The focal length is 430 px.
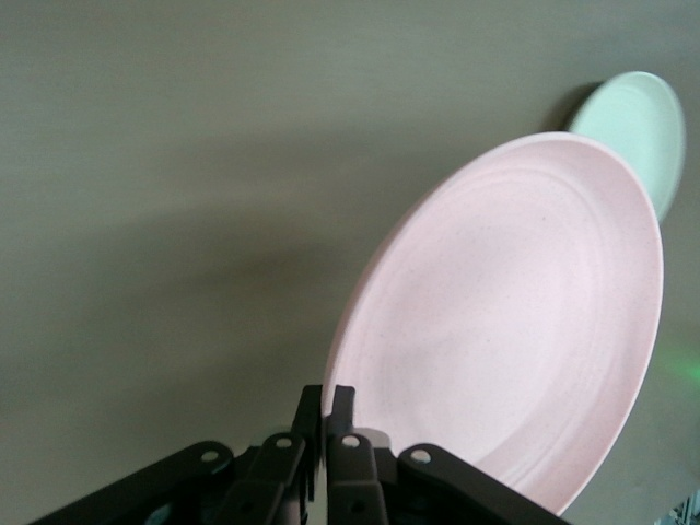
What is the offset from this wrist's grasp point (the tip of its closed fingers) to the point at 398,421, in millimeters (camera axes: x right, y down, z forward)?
(29, 1, 9)

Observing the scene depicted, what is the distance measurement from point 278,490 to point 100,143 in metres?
0.26

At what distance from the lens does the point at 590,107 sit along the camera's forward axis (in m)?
0.42

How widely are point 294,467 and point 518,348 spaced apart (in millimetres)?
129

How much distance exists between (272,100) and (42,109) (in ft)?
0.46

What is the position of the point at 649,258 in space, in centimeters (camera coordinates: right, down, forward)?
(13.5, -0.4, 19.2)

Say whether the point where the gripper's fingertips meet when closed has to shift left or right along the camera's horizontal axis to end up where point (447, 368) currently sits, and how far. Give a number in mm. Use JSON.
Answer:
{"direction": "right", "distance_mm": 51}

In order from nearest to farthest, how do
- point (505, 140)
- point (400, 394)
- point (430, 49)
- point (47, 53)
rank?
point (400, 394) < point (47, 53) < point (430, 49) < point (505, 140)

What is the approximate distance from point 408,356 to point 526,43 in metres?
0.35

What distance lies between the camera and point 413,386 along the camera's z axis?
0.572 ft

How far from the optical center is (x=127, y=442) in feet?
1.05

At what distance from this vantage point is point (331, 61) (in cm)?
31.6

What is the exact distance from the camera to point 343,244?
1.173 feet

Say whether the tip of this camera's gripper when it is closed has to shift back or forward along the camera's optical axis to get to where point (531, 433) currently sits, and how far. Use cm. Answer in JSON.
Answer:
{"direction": "forward", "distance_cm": 4.9}

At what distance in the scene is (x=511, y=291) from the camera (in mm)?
183

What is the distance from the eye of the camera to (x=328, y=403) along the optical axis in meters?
0.14

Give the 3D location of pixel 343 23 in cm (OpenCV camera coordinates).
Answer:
(-0.7, -18.1, 31.3)

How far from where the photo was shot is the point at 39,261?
0.27 metres

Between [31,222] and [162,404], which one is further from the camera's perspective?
[162,404]

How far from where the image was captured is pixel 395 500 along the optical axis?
109mm

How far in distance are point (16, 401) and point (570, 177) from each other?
35.4 cm

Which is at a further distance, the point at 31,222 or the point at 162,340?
the point at 162,340

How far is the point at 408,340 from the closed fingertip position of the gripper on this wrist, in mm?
46

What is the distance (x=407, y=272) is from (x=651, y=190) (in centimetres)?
48.7

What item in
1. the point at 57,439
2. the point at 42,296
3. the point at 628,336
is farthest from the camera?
the point at 57,439

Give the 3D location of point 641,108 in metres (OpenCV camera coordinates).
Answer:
(0.313, -0.172, 0.456)

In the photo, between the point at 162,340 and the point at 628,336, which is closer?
the point at 628,336
